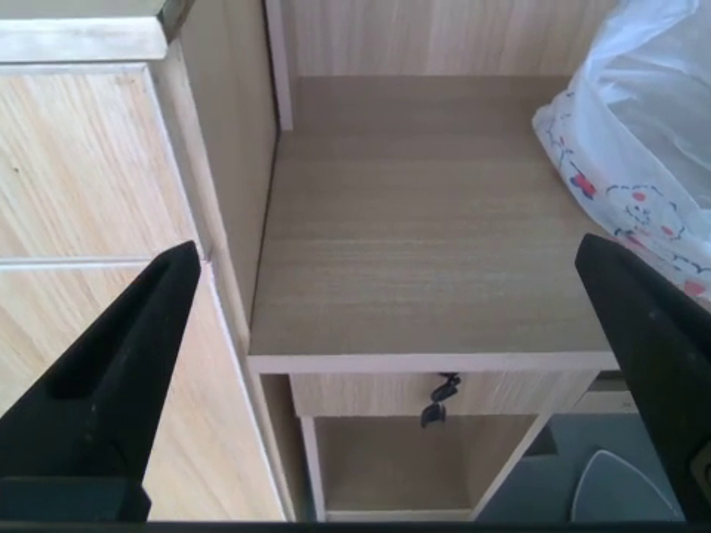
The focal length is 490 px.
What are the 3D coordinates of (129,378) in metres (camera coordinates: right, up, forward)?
(-0.042, -0.021, 0.089)

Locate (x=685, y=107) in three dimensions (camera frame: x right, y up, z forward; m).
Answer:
(0.384, 0.186, 0.583)

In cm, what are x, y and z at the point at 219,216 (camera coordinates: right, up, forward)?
(-8.8, 3.2, 31.6)

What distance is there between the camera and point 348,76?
704 millimetres

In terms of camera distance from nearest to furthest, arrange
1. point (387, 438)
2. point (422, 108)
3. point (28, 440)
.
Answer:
point (28, 440)
point (422, 108)
point (387, 438)

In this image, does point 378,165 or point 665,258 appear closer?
point 665,258

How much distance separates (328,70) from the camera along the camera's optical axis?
2.323ft

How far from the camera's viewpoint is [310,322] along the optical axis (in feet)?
1.394

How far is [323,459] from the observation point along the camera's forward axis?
71.1 cm

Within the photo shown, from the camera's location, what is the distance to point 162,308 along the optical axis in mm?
105

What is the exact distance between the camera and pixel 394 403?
1.620ft

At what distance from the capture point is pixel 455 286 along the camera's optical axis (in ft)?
1.486

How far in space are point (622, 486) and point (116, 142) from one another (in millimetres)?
1119

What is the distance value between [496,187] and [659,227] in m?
0.166

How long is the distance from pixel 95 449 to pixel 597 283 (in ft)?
0.377

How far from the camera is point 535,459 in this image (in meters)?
1.020

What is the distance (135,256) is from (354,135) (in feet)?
1.168

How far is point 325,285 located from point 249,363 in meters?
0.097

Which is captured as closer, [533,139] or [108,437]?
[108,437]

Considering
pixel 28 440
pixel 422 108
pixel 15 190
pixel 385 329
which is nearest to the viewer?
pixel 28 440

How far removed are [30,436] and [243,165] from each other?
337 millimetres

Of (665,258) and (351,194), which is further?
(351,194)

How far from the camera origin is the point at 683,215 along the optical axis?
41.7 centimetres
